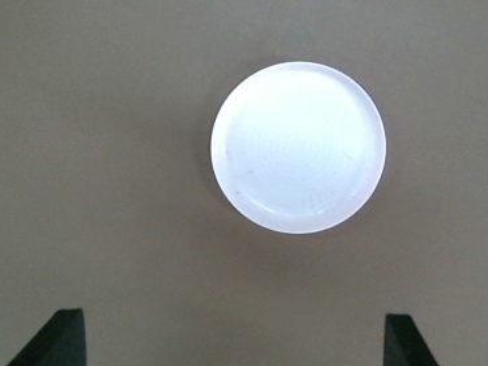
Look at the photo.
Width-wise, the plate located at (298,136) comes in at 19 cm.
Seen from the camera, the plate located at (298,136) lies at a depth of 55 cm.
